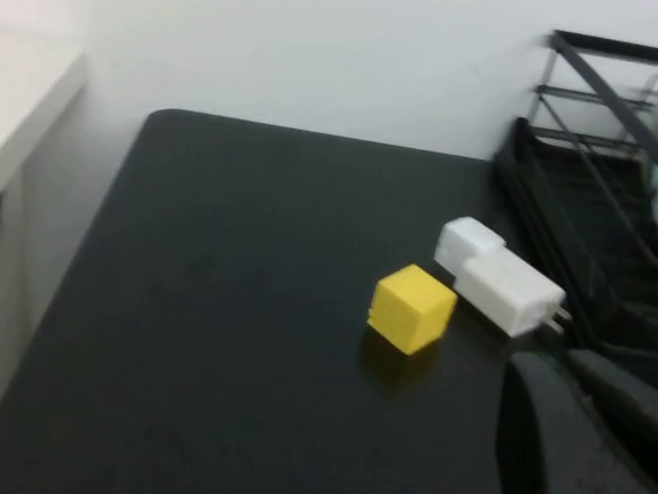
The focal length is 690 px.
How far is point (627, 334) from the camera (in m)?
0.463
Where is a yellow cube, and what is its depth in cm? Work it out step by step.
Position in the image: (411, 309)
Edge pixels: (388, 340), (432, 278)
Apparent size = √((432 - 388)² + (340 - 278)²) = 76 px
Real size ≈ 4.9 cm
Depth = focal length × real size / apparent size = 690 × 4.9 / 76 = 44.5 cm
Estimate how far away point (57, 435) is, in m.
0.353
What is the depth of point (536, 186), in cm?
62.1
